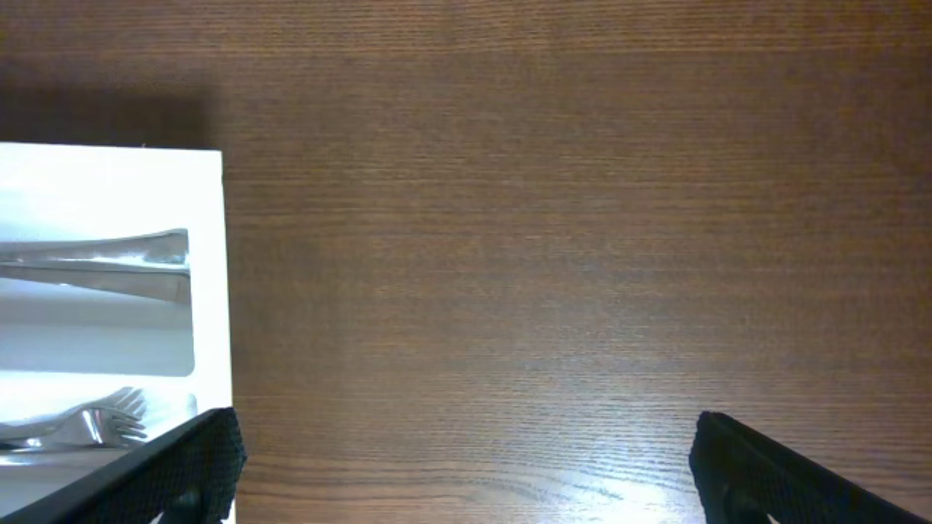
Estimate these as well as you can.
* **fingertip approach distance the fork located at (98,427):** 14.6 cm
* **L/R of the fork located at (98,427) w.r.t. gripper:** left
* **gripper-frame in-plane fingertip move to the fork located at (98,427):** left by 22.5 cm and down by 14.2 cm
